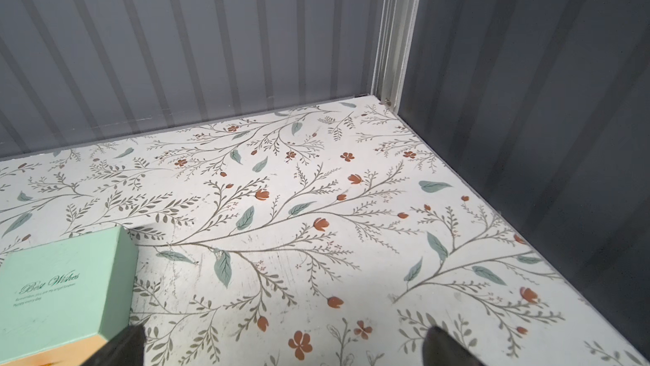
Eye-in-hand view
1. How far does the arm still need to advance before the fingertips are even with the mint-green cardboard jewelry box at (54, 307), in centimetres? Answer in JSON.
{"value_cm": 7}
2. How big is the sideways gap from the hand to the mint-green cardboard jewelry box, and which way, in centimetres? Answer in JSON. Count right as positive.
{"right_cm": -16}
